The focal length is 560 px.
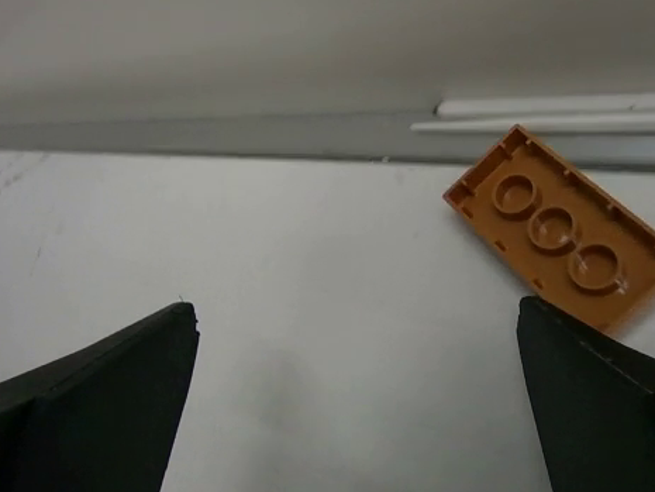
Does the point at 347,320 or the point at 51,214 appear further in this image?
the point at 51,214

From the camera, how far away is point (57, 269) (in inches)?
12.16

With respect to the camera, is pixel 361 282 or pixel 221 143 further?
pixel 221 143

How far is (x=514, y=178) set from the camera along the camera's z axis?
0.160m

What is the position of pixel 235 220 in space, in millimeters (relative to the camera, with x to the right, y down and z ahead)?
(-38, -11, 240)

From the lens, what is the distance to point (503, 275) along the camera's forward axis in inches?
6.37

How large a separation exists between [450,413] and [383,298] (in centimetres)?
4.4

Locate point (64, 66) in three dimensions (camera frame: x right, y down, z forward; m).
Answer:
(-0.149, -0.102, 0.326)

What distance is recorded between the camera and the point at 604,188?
0.505 ft

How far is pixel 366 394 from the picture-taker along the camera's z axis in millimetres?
174

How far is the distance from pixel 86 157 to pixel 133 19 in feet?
0.380

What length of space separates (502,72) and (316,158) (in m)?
0.090

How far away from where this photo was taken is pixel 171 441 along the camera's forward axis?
133 millimetres

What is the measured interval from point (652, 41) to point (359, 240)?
0.111 metres

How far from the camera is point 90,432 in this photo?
3.85 inches

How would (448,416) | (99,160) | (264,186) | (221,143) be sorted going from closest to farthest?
(448,416), (264,186), (221,143), (99,160)

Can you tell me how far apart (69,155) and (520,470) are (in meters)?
0.318

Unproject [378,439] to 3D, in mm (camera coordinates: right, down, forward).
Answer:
(15, 58, 166)

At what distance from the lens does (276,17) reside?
0.696 ft

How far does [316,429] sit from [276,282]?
58 millimetres

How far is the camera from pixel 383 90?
0.753ft

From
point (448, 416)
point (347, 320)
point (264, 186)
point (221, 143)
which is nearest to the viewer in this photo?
point (448, 416)

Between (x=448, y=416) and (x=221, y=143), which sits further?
(x=221, y=143)
